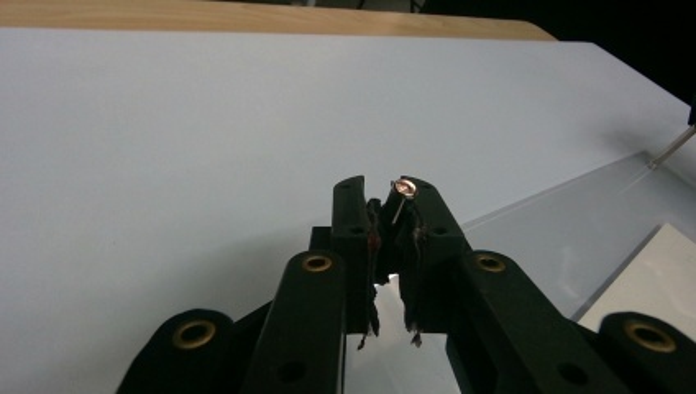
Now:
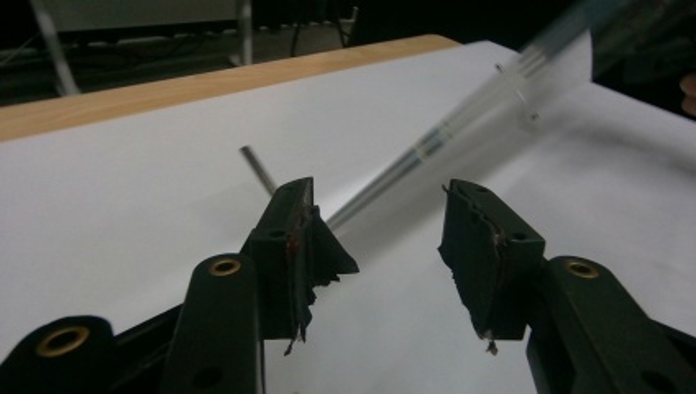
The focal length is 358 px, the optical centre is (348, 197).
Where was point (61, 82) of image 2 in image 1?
out of view
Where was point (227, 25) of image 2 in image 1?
out of view
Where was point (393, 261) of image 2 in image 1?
hidden
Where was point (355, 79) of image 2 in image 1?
[434, 52]
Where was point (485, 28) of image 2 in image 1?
[587, 28]
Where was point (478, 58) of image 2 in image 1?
[580, 61]
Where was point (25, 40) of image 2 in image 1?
out of view
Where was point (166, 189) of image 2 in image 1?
[162, 141]
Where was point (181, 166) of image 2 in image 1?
[191, 113]
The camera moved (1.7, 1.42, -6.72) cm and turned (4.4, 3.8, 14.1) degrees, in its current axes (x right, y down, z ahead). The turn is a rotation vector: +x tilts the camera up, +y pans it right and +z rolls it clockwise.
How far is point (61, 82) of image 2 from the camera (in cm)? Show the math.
Same point in image 1: out of view, so can't triangulate
Depth ≈ 137.3 cm
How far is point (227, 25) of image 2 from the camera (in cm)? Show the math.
Same point in image 1: out of view, so can't triangulate
Depth ≈ 222.6 cm
